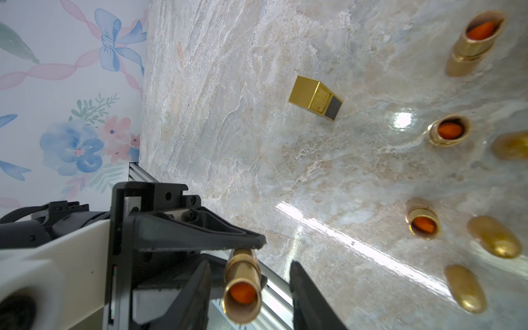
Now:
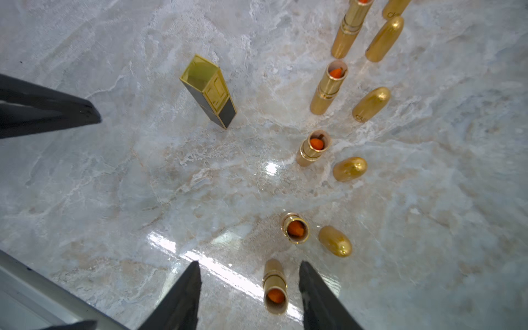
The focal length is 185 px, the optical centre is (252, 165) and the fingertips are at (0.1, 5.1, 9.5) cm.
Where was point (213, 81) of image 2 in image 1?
[316, 94]
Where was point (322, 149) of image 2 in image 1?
[459, 137]
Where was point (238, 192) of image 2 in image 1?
[353, 180]
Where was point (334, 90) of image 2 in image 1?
[483, 49]
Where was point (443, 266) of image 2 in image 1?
out of view
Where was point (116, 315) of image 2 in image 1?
[269, 265]
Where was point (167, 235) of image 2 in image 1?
[294, 215]
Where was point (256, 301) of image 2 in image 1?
[384, 279]
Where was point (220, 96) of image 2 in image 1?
[323, 100]
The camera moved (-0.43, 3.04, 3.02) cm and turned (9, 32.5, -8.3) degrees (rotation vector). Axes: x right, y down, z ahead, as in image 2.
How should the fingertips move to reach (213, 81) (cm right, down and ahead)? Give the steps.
Match in image 1: (316, 94)
Lens distortion: small
Corrected for the turn = (316, 94) rotated by (-9, -32.5, 8.3) degrees = (214, 130)
Disparity in y = 130 - 81 = 49 px
Pixels from centre = 130 - 165 = -35 px
Depth = (focal length * move down - pixels from centre * move ahead) / disparity = (185 * 3.04 - (-35) * 3.02) / 49 = (562.4 - (-105.7)) / 49 = 668.1 / 49 = 13.6 cm
Right of the camera ~ -2.9 cm
Down from the camera ~ -5.8 cm
From the fingertips = (right, down, depth) - fingertips = (-2.9, -5.8, 13.6) - (0.1, 5.1, 9.5) = (-3.0, -10.9, 4.1) cm
Is that point where the fingertips would close? no
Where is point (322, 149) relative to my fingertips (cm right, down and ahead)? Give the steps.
Match in image 1: (459, 137)
Lens distortion: small
Corrected for the turn = (459, 137) rotated by (-9, -32.5, 8.3) degrees = (304, 186)
Disparity in y = 186 - 149 = 37 px
Pixels from centre = 186 - 165 = 21 px
Depth = (focal length * move down - pixels from centre * move ahead) / disparity = (185 * 3.04 - 21 * 3.02) / 37 = (562.4 - 63.42) / 37 = 498.98 / 37 = 13.5 cm
Right of the camera = (x - centre x) * depth / focal length = (322 - 252) * 13.5 / 185 = 5.1 cm
Down from the camera = (y - centre y) * depth / focal length = (149 - 165) * 13.5 / 185 = -1.2 cm
From the fingertips = (right, down, depth) - fingertips = (5.1, -1.2, 13.5) - (0.1, 5.1, 9.5) = (5.0, -6.3, 4.0) cm
Is that point where the fingertips would close? no
